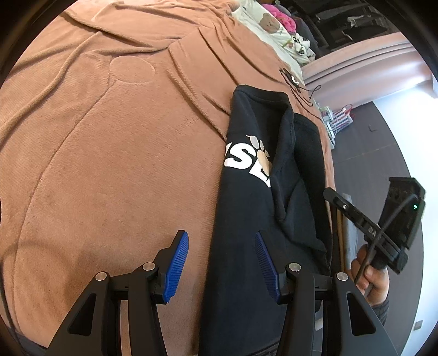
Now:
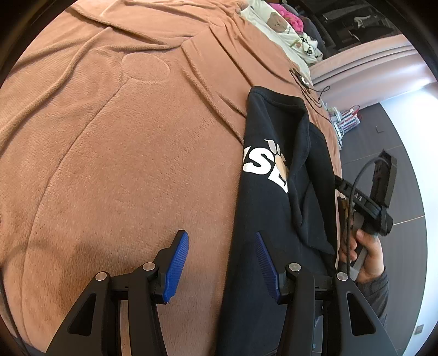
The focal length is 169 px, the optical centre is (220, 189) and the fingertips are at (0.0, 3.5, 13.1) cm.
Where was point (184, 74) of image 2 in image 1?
[169, 75]
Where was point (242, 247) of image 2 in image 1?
[223, 242]
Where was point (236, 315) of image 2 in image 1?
[217, 312]
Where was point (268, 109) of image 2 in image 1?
[253, 106]
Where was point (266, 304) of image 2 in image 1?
[253, 302]
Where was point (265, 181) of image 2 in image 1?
[247, 175]
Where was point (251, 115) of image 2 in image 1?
[235, 112]
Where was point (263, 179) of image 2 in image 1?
[244, 174]
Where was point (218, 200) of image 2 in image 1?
[199, 195]
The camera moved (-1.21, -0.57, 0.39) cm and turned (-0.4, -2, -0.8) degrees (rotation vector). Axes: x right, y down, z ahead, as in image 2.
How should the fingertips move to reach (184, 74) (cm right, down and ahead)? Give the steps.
Match in image 1: (169, 75)
Lens distortion: too large to triangulate
Estimated depth ≈ 15.9 cm
Right of the camera ≈ -4.1 cm
Down from the camera ≈ -13.3 cm
Offset = (right, down, depth) − fingertips = (-4.1, -13.3, 15.9) − (0.0, 3.5, 13.1) = (-4.1, -16.8, 2.8) cm
Between the fingers? no
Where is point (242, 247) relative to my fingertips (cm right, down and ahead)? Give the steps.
Match in image 1: (223, 242)
Lens distortion: small
With the camera's turn undone = (223, 242) rotated by (0.4, 2, 0.8) degrees = (228, 241)
Parallax in x = 228 − 242 = -14 px
Pixels from centre = 228 − 220 = 8 px
Depth = (focal length × move right − pixels from centre × move ahead) / parallax = (169 × (-1.21) − 8 × 0.39) / (-14) = (-204.49 − 3.12) / (-14) = -207.61 / (-14) = 14.8 cm
Right of the camera ≈ 2.1 cm
Down from the camera ≈ 5.3 cm
Offset = (right, down, depth) − fingertips = (2.1, 5.3, 14.8) − (0.0, 3.5, 13.1) = (2.1, 1.8, 1.7) cm
Between the fingers? no
